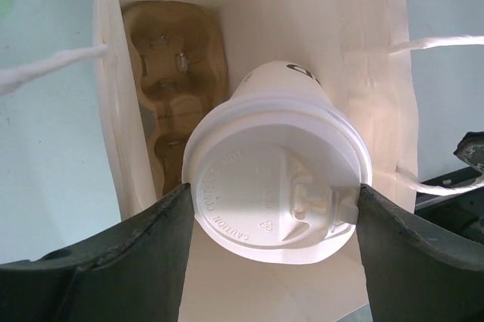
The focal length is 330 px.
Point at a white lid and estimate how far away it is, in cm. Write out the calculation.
Position in the image: (274, 170)
Edges: (184, 166), (357, 197)
Span in the image = √((357 − 184)² + (197 − 166)²) = 176 px
Physical span ≈ 7.5 cm
Distance from the camera = focal length × physical span / span in the image = 330 × 7.5 / 176 = 14.1 cm
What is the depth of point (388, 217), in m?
0.103
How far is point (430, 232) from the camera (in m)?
0.089
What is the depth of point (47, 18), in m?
0.398
